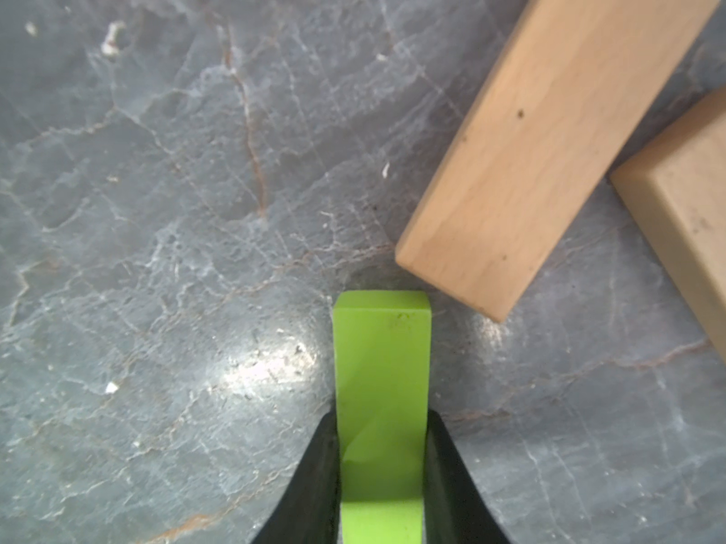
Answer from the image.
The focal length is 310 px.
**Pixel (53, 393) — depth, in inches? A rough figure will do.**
4 in

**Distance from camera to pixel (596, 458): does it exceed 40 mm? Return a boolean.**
true

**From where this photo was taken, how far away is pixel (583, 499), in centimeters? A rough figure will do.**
10 cm

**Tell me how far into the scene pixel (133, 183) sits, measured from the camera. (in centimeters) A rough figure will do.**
9 cm

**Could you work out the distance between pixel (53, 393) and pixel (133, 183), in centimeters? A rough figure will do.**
8 cm

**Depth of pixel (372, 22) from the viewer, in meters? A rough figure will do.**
0.07 m

